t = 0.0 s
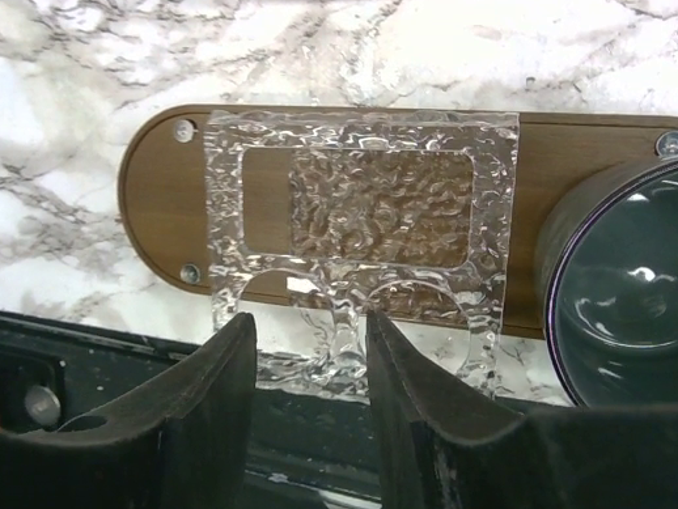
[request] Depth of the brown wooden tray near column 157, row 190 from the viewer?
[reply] About 27.5 cm
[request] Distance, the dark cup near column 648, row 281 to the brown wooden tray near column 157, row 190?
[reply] About 23.9 cm
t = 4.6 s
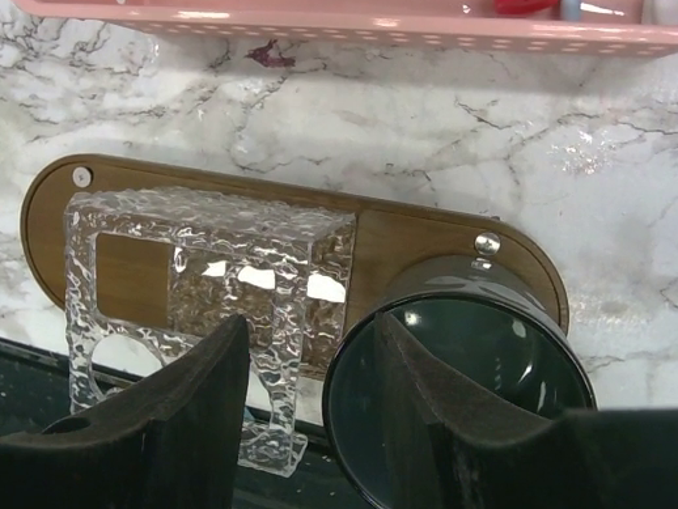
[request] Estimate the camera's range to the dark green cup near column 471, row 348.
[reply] About 24.4 cm
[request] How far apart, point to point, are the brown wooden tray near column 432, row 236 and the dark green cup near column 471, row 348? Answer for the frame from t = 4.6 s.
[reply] About 5.7 cm
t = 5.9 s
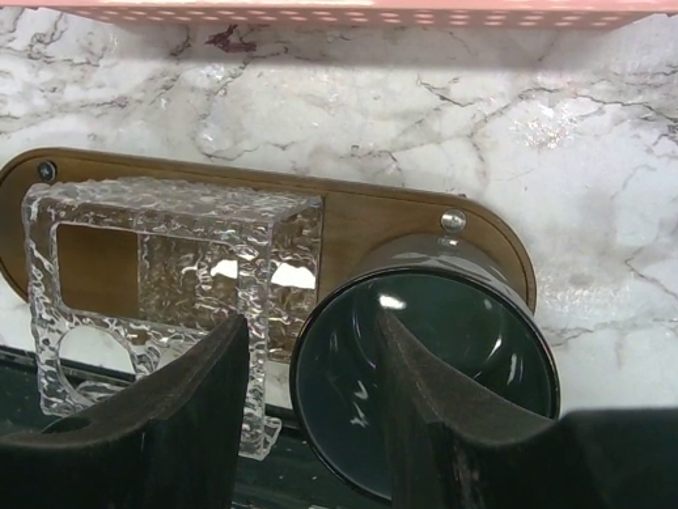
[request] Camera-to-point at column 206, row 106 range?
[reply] About 28.4 cm
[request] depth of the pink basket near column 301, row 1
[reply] About 18.2 cm
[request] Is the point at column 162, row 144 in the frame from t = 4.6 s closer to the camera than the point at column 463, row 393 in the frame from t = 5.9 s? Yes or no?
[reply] No
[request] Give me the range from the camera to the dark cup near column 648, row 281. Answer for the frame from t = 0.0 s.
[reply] About 21.2 cm
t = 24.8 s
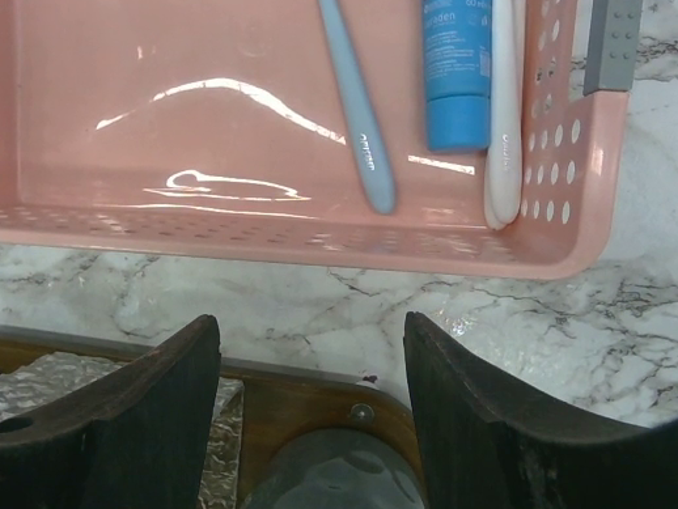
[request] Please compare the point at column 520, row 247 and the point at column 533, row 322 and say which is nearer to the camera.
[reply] The point at column 520, row 247
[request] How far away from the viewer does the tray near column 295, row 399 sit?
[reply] About 25.6 cm
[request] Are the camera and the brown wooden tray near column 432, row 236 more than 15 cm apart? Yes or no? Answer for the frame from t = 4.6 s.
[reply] Yes
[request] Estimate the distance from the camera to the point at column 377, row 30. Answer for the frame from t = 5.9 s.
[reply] About 25.7 cm
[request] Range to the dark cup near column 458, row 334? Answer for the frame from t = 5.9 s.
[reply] About 24.6 cm
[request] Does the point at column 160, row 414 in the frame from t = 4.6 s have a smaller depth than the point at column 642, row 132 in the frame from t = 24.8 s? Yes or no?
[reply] Yes
